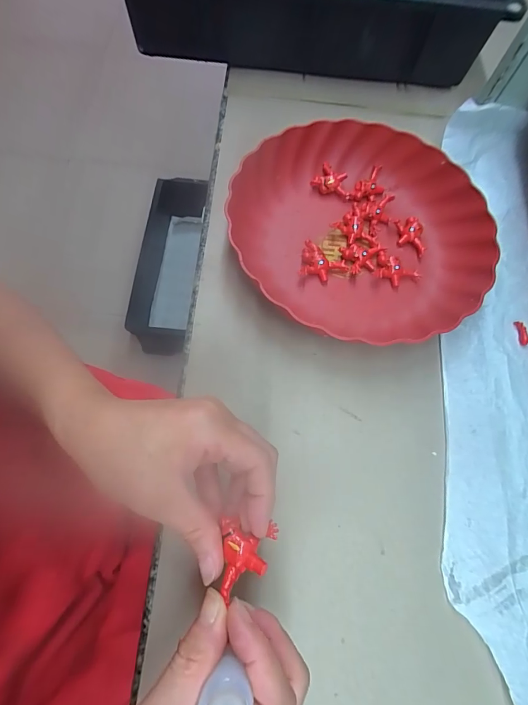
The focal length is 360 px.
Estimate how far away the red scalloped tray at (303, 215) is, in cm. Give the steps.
Edges: (227, 230), (497, 230)
Actual size ≈ 26.3 cm
Size in pixels = 497 - 227 = 270 px
Distance from the camera = focal length * actual size / size in pixels = 360 * 26.3 / 270 = 35.1 cm
